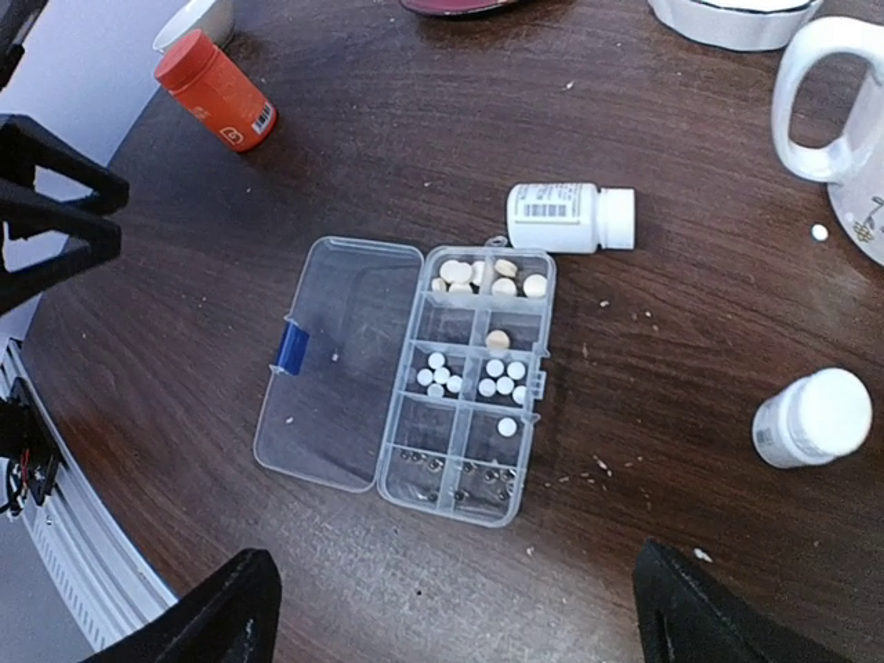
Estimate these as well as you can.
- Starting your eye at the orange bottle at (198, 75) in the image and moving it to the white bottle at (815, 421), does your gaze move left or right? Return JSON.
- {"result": "right"}
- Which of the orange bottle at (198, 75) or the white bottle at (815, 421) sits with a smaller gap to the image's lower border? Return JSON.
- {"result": "the white bottle"}
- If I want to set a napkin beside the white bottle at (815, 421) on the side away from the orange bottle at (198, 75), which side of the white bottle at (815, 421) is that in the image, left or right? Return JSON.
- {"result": "right"}
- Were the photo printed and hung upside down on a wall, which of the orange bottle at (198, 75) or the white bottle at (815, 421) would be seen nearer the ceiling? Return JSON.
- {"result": "the white bottle"}
